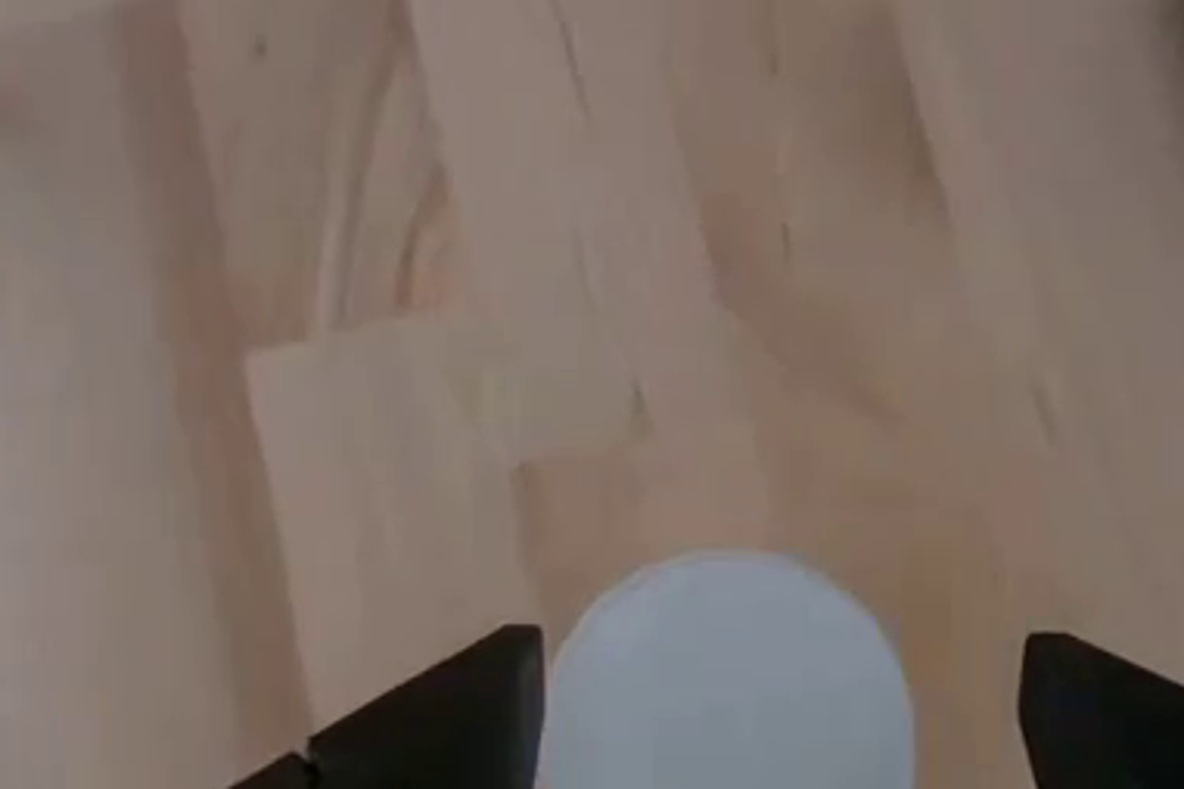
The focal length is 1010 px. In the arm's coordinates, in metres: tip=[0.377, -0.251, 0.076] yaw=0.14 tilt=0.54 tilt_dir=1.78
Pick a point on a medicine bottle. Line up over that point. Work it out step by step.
Medicine bottle: at (728, 740)
Going straight down, the gripper lands at: (797, 691)
Offset right in the picture ≈ -0.008 m
Offset up in the picture ≈ -0.006 m
Picture right, in the arm's axes = (cos(yaw), sin(yaw)) = (cos(0.14), sin(0.14)) = (0.990, 0.140)
Picture up, in the arm's axes = (-sin(yaw), cos(yaw)) = (-0.140, 0.990)
Move = offset right * picture right + offset up * picture up = -0.008 * (0.990, 0.140) + (-0.006) * (-0.140, 0.990) = (-0.007, -0.007) m
Goal = tip + move = (0.377, -0.251) + (-0.007, -0.007) = (0.370, -0.258) m
Length of the move = sqrt((-0.007)^2 + (-0.007)^2) = 0.010 m
Lined up before moving (within 0.02 m)? 0.010 < 0.02, so yes
